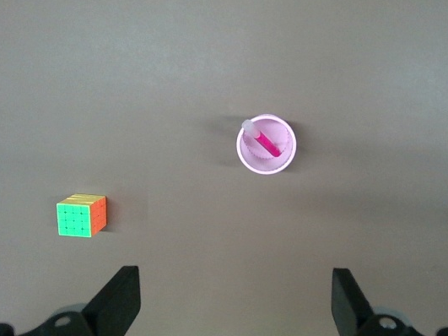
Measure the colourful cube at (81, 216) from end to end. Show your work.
Actual size ≈ 7.9 cm
Edges: (81, 194), (81, 236)
Apparent size = 236 - 194 = 42 px
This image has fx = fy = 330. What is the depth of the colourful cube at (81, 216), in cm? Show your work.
Depth = focal length * actual size / apparent size = 330 * 7.9 / 42 = 62.1 cm
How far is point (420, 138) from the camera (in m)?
0.58
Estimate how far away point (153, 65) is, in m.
0.57
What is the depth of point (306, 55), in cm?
55.9
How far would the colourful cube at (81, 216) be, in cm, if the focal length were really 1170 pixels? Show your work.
Depth = focal length * actual size / apparent size = 1170 * 7.9 / 42 = 220.1 cm
